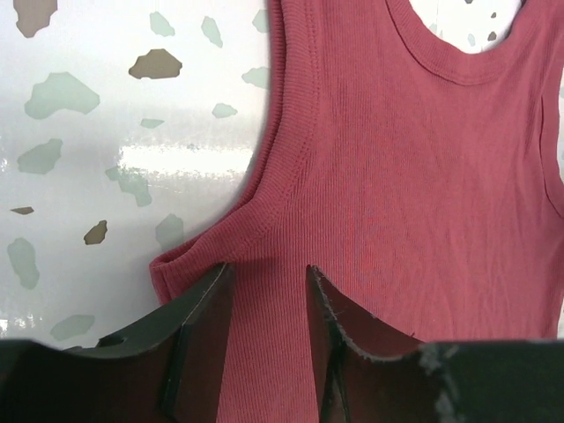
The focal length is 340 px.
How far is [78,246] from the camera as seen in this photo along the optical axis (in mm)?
124

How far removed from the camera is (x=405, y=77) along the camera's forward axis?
0.20m

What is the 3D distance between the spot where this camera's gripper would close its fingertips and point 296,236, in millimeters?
28

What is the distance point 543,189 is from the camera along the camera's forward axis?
296 millimetres

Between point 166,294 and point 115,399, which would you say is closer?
point 115,399

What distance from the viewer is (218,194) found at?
0.489ft

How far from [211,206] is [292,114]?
0.06m

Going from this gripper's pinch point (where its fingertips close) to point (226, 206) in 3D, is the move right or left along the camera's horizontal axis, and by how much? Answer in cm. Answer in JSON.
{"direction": "left", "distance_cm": 1.9}

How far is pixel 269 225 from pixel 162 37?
0.09m

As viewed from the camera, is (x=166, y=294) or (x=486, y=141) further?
(x=486, y=141)

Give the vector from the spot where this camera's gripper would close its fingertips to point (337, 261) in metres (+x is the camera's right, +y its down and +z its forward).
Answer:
(0.035, 0.001, 0.038)

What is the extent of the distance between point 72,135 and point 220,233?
2.55 inches

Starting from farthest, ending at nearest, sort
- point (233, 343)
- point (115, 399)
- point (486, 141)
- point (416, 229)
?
point (486, 141) → point (416, 229) → point (233, 343) → point (115, 399)

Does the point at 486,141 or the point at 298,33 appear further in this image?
the point at 486,141

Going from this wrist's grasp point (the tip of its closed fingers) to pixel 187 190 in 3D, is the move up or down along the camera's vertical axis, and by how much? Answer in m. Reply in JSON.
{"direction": "up", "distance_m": 0.034}

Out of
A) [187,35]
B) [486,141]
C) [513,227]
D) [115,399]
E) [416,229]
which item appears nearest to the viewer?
[115,399]

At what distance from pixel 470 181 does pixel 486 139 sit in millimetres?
34

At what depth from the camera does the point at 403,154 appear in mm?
203

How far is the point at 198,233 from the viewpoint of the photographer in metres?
0.15

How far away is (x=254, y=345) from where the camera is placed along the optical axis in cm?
16.4

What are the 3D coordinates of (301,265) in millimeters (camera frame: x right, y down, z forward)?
(7, 26, 173)

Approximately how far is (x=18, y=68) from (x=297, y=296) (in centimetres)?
14.3

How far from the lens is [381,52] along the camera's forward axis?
185mm

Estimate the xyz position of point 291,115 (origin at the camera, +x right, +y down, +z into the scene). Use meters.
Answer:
(0.002, -0.046, 0.158)

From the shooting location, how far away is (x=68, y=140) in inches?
4.68

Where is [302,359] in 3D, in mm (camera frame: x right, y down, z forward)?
(8, 77, 180)

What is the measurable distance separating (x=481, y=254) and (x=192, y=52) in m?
0.24
